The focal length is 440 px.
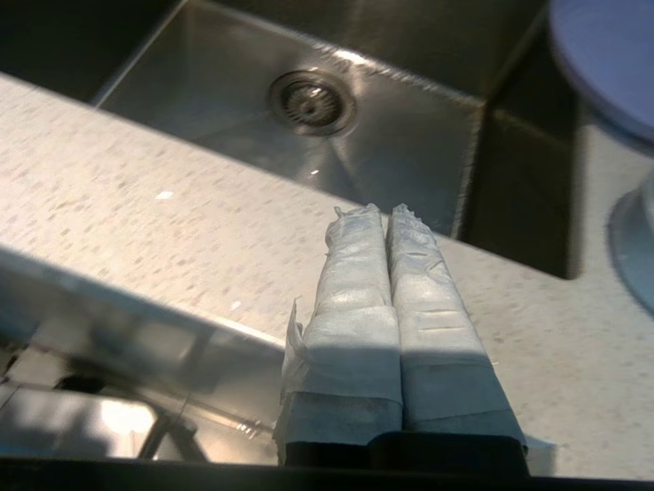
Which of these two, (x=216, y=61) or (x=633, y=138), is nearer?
(x=633, y=138)

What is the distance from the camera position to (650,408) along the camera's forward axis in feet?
0.78

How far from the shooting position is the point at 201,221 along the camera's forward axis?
0.832 ft

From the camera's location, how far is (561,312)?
10.13 inches

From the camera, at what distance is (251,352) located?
0.25 metres

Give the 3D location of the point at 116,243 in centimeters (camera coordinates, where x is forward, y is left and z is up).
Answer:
(23.9, 11.3, 0.1)

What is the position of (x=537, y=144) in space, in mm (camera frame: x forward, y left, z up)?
(422, -206, 98)

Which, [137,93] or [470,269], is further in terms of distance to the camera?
[137,93]

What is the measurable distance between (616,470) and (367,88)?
0.55 metres

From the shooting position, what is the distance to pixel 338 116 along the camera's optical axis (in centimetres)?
60.3

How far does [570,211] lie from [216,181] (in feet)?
0.82

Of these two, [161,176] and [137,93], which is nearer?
[161,176]

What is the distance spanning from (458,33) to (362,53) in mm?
142

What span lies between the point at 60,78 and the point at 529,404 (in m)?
0.55

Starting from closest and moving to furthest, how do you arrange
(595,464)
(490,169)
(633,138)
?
1. (595,464)
2. (633,138)
3. (490,169)

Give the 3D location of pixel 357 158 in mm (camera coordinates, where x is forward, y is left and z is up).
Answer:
(576, -40, 114)

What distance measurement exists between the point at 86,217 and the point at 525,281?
0.840 feet

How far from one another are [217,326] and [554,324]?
0.19m

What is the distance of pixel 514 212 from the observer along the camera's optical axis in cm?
41.3

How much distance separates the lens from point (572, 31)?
0.35 metres

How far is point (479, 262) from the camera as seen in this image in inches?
10.45

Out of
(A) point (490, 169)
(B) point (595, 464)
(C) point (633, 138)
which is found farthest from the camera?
(A) point (490, 169)

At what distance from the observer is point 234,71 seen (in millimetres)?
612
